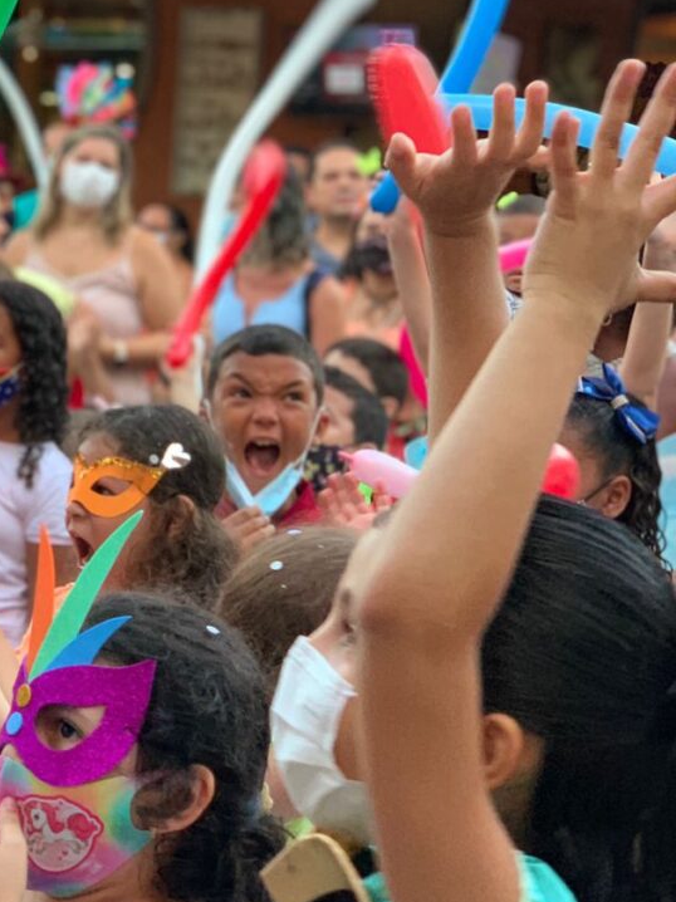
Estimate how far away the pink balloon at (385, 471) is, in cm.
318.9
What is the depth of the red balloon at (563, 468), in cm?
264.5
